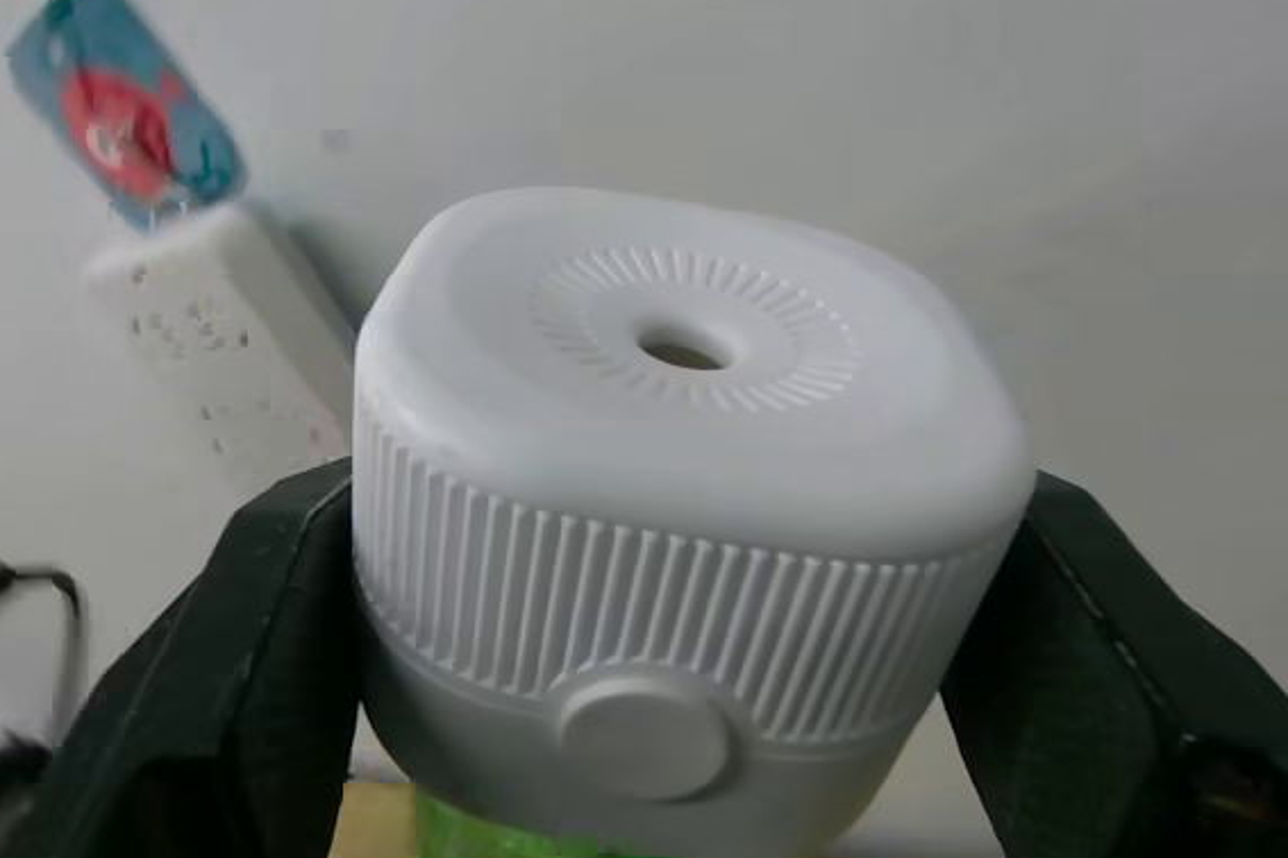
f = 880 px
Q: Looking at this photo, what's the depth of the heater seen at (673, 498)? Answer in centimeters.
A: 6.0
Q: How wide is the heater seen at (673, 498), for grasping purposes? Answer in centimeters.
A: 5.1
